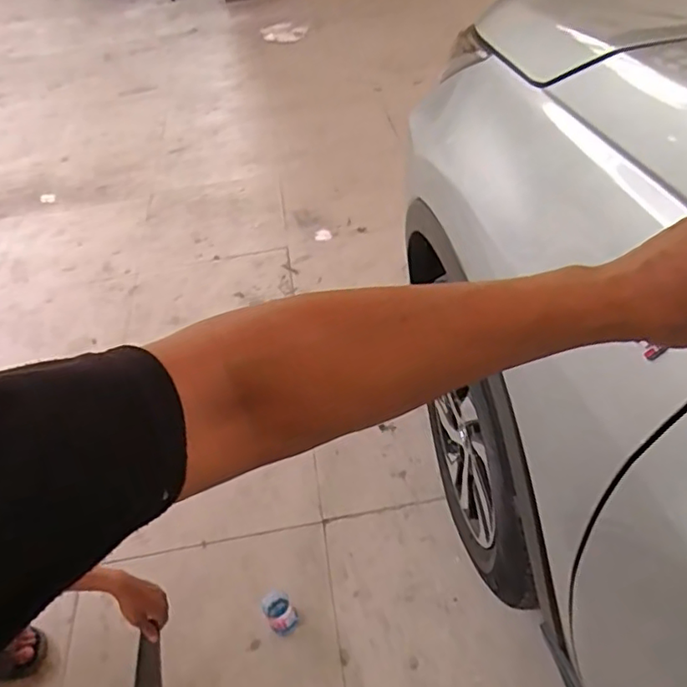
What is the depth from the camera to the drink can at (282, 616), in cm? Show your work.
Edges: (269, 593), (291, 632)
Real size across the line of sight ≈ 9.3 cm
Size in pixels = sqrt((291 - 269)^2 + (632 - 593)^2) = 45 px
Focal length ≈ 590 px
Depth = focal length * real size / size in pixels = 590 * 9.3 / 45 = 121.9 cm
